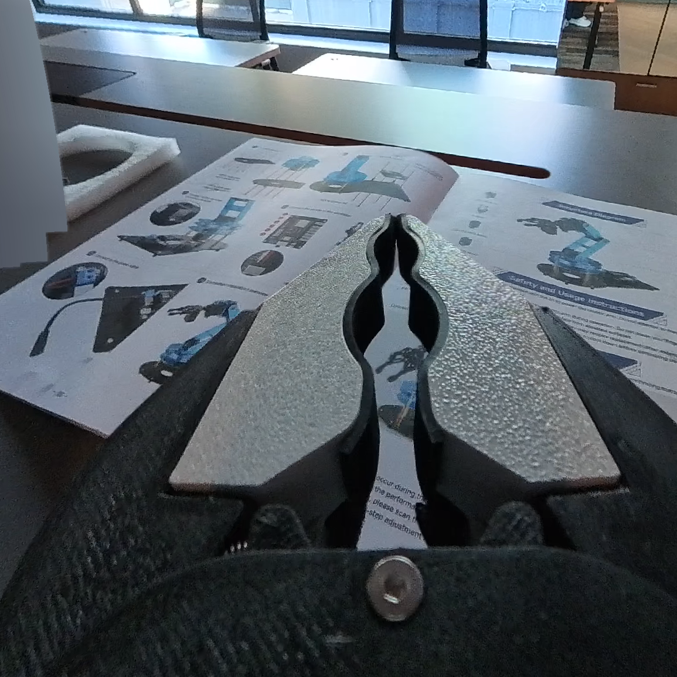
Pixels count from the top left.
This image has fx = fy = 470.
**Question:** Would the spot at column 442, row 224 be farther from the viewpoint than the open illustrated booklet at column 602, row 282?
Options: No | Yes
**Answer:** Yes

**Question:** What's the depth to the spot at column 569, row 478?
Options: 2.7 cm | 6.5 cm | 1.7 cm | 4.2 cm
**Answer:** 6.5 cm

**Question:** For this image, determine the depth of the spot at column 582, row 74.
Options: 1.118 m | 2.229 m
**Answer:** 2.229 m

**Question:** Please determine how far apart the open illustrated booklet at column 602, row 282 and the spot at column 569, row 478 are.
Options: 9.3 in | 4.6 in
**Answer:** 9.3 in

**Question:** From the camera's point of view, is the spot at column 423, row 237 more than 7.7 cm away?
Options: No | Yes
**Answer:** Yes

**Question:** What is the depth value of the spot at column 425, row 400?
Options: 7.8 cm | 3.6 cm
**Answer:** 7.8 cm

